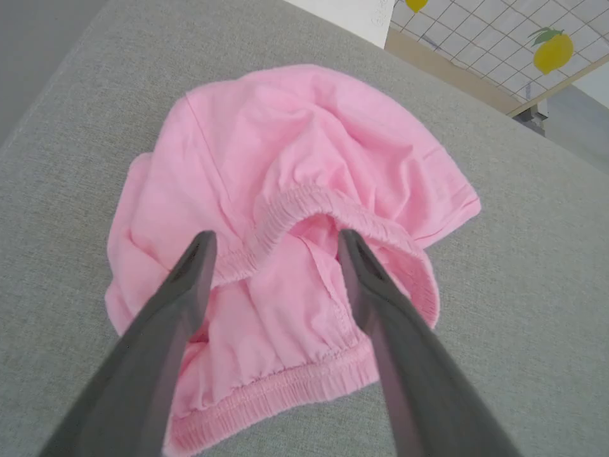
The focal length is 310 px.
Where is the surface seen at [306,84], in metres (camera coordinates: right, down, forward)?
(0.001, -0.087, 0.184)

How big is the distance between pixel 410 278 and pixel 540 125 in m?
0.924

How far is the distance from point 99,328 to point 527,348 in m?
0.286

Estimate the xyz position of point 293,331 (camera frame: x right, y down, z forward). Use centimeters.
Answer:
(-0.6, 4.9, 14.9)

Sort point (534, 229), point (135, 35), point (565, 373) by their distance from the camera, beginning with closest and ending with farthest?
point (135, 35) → point (565, 373) → point (534, 229)

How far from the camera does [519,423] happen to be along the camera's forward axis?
0.734 feet

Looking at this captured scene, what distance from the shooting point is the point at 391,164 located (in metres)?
0.195

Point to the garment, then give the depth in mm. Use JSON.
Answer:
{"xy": [280, 165], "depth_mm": 158}

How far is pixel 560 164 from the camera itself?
31.9 cm

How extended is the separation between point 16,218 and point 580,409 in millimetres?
410

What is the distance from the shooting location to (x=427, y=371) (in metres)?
0.065

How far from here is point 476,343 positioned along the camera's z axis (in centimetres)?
22.5

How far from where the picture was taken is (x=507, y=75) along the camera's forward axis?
755 millimetres

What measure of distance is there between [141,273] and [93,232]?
2.19 inches

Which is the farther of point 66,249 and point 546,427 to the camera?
point 546,427

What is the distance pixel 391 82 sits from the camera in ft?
0.888

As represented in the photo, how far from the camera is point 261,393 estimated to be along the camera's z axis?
0.150 m

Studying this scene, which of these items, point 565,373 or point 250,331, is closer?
point 250,331
